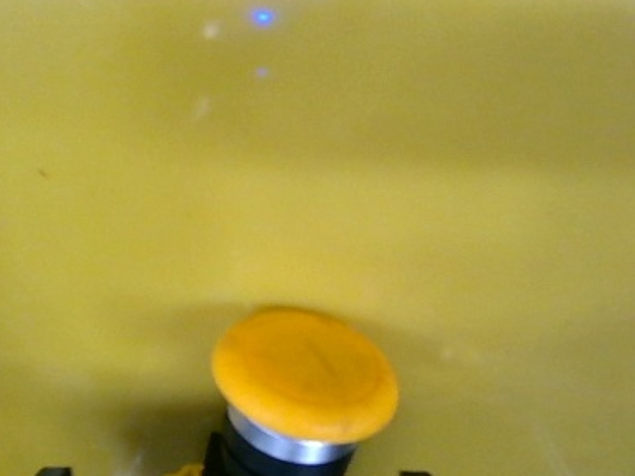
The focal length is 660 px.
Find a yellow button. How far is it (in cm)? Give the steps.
Location: (302, 372)
Endpoints: (212, 356), (397, 393)
Apparent size = √((397 − 212)² + (393 − 356)²) = 189 px
Physical size ≈ 3.9 cm
Depth = focal length × physical size ÷ apparent size = 660 × 3.9 ÷ 189 = 13.6 cm
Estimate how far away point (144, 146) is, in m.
0.14
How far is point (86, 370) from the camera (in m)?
0.16
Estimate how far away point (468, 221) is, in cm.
14.7
